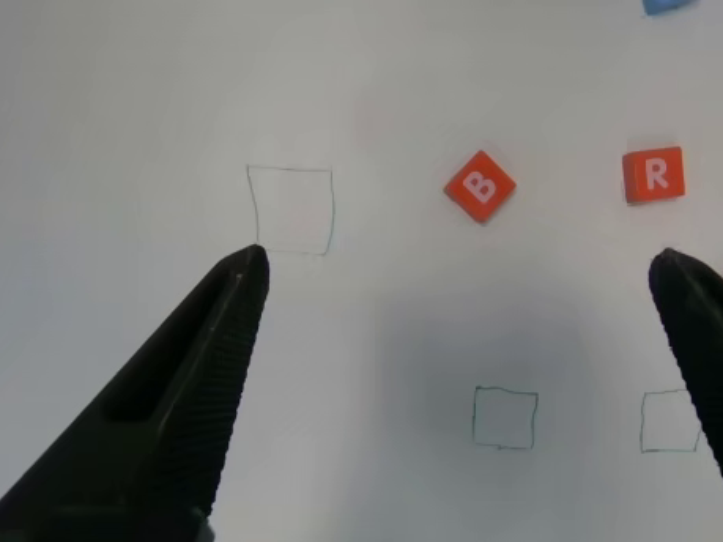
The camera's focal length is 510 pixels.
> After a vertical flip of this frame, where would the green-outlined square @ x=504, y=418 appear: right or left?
right
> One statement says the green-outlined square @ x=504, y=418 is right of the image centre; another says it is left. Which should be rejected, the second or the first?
the second
